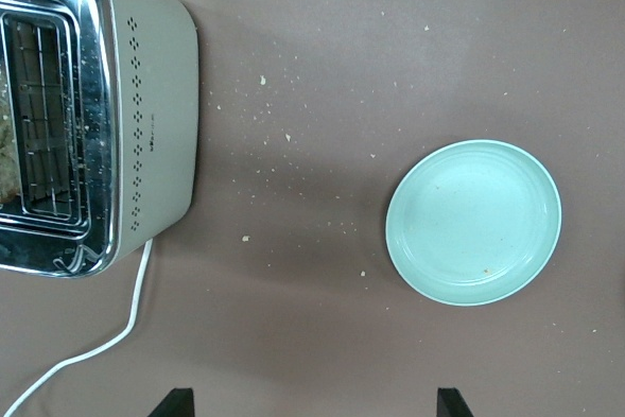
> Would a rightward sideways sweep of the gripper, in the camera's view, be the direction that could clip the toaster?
No.
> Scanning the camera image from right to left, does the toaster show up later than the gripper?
Yes.
